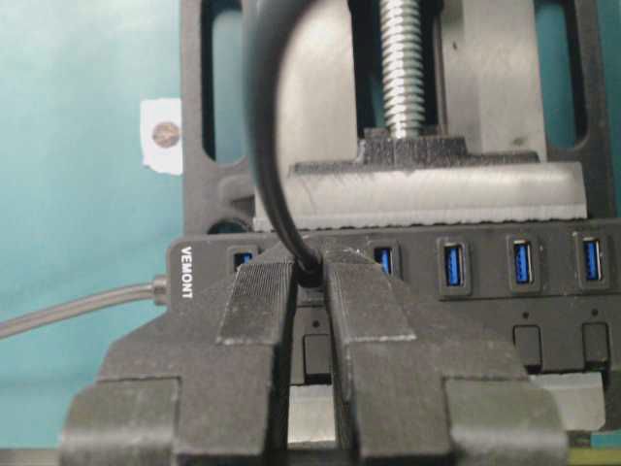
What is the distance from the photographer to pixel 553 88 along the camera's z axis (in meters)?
0.252

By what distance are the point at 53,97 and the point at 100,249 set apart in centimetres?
6.4

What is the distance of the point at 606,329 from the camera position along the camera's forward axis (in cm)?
18.9

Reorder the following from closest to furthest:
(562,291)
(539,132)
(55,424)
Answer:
(562,291), (539,132), (55,424)

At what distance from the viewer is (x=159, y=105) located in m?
0.250

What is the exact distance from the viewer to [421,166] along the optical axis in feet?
0.641

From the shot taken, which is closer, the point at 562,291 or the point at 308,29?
the point at 562,291

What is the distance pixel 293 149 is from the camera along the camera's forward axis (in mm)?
219

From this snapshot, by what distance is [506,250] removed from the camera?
18.9 centimetres

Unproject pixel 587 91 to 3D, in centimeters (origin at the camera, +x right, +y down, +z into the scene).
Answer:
(10.8, -5.7, 24.2)

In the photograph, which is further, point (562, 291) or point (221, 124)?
point (221, 124)

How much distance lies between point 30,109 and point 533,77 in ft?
0.631

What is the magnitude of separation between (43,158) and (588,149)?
211 millimetres

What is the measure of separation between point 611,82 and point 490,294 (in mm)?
121

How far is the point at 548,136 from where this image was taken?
250 mm

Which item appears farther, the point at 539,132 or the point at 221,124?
the point at 221,124

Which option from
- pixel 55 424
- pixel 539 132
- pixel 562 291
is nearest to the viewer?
pixel 562 291

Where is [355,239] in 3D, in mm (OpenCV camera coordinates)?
(15, 0, 189)

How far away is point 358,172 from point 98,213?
0.368 feet

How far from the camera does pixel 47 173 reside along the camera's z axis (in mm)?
249

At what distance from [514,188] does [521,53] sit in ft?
0.198

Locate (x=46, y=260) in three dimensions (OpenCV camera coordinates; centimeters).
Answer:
(-10.2, 0.8, 24.7)

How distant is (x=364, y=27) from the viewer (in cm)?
24.5
